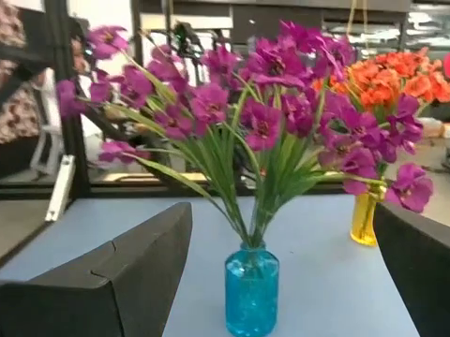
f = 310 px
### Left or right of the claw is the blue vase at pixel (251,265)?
left

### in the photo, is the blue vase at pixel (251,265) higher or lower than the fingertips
lower

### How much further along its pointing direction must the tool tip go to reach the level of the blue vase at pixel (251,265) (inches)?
7.1

